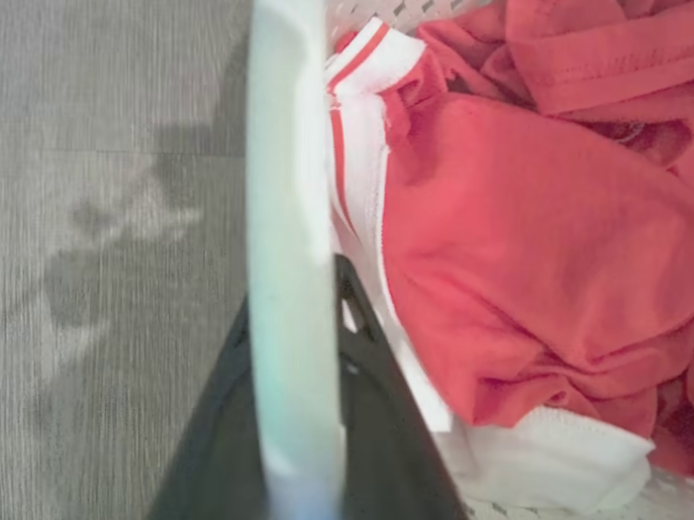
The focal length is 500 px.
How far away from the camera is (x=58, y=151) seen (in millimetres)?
295

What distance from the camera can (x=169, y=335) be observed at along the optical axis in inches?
12.64

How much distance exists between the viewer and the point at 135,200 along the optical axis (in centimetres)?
30.8

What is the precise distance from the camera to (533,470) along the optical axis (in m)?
0.185

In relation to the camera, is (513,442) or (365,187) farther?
(513,442)

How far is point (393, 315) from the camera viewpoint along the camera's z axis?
6.09 inches

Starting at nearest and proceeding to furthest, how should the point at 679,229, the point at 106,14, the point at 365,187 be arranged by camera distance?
the point at 365,187, the point at 679,229, the point at 106,14

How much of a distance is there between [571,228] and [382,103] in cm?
7.6

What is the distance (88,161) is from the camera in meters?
0.299

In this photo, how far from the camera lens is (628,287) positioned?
0.172 metres

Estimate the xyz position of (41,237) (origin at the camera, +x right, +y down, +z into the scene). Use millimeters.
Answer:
(-190, -13, 297)

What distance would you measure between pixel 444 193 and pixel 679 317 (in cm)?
9.1

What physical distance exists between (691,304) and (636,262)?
0.023 m

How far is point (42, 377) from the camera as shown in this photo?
12.02 inches

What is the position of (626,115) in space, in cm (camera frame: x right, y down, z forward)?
(9.4, -4.9, 16.6)

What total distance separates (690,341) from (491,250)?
0.310ft

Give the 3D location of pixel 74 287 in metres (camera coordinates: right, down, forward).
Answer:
(-0.171, 0.017, 0.304)

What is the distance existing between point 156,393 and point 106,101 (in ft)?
0.625

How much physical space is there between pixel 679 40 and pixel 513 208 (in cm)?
7.5

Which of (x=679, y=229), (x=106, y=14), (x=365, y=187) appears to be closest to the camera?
(x=365, y=187)

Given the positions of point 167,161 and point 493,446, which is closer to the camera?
point 493,446

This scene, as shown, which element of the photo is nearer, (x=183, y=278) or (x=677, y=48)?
(x=677, y=48)

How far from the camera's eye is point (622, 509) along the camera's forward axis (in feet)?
0.632
